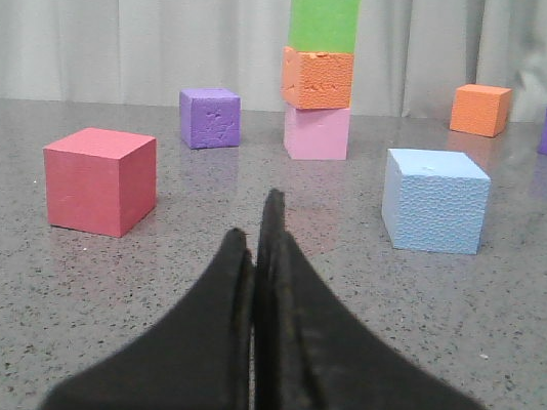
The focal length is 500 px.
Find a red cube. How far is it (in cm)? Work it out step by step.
Location: (100, 171)
Edge pixels: (47, 181), (155, 183)
Size in the image = sqrt((155 - 47)^2 + (183 - 181)^2) = 108 px
Physical size ≈ 8.0 cm
Distance from the camera = focal length * physical size / size in the image = 500 * 8.0 / 108 = 37.0 cm
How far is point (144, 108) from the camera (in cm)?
77.0
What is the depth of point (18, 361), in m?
0.244
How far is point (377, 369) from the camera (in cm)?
6.2
